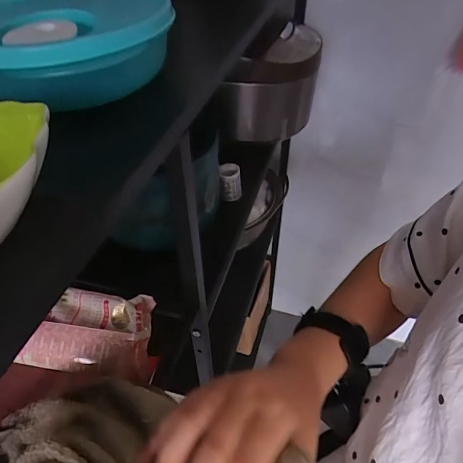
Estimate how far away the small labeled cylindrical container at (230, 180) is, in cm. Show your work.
Edge pixels: (229, 163), (231, 201)
Real span ~ 6.3 cm
Span in the image = sqrt((231 - 229)**2 + (201 - 163)**2) = 38 px
Focal length ~ 360 px
Distance from the camera = focal length * real span / span in the image = 360 * 6.3 / 38 = 59.7 cm
